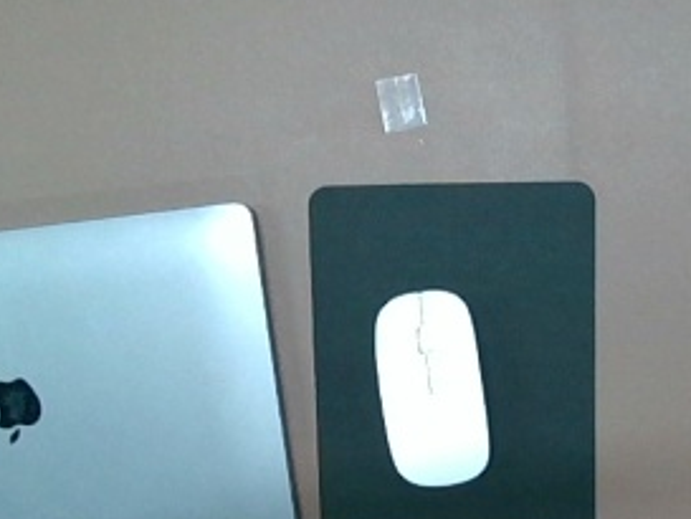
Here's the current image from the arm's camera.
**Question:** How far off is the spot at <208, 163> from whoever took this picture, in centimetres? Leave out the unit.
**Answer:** 58.6

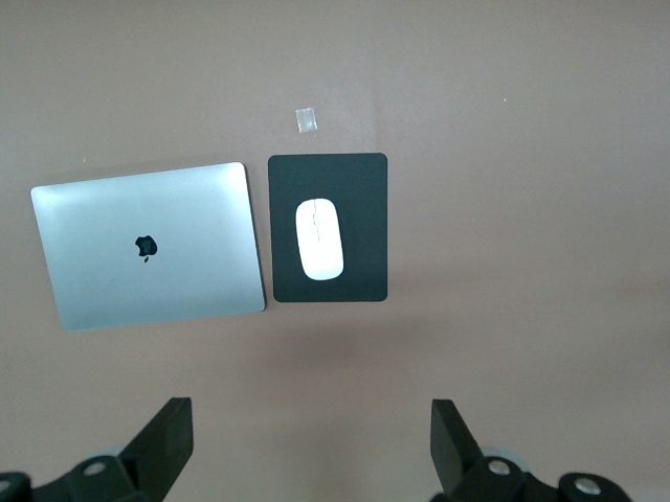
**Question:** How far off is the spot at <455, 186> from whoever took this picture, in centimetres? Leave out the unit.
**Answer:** 55.3

